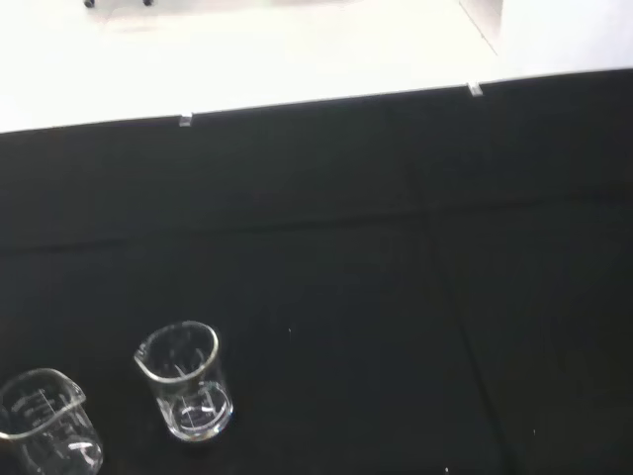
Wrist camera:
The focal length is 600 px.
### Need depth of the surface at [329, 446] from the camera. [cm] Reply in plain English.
About 55.4 centimeters.

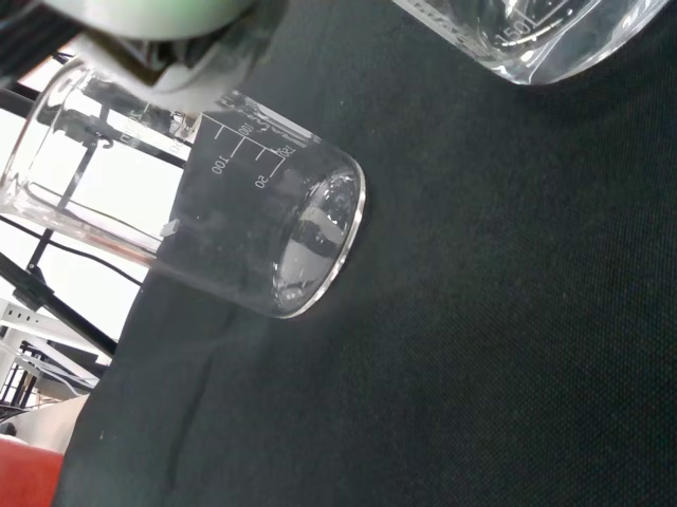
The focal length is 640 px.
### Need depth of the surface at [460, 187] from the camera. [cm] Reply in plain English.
About 16.8 centimeters.

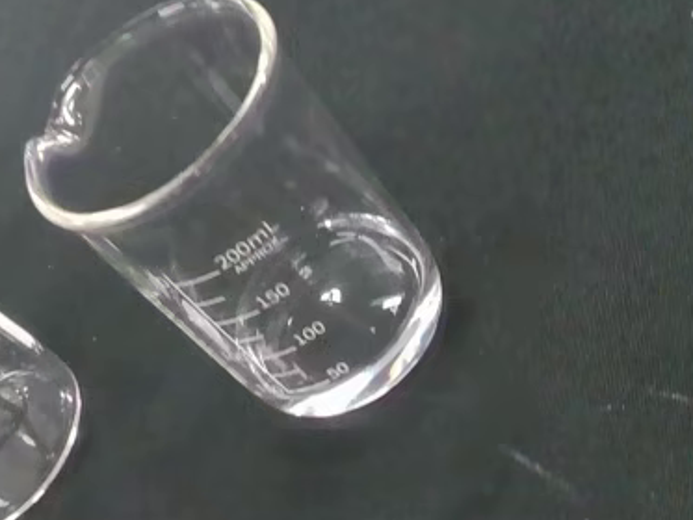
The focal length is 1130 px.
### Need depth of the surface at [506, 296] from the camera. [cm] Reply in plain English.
About 29.9 centimeters.

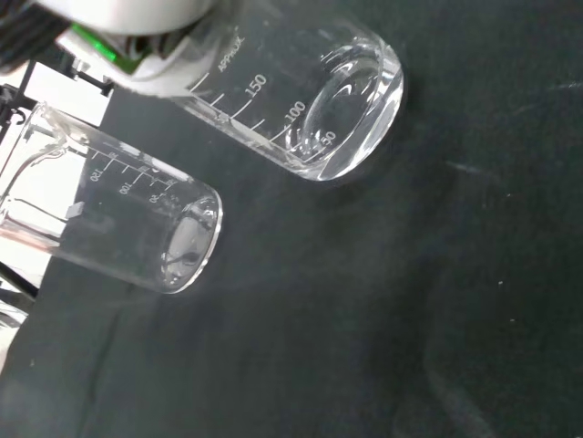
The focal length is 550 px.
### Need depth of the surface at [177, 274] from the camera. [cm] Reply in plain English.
About 28.6 centimeters.

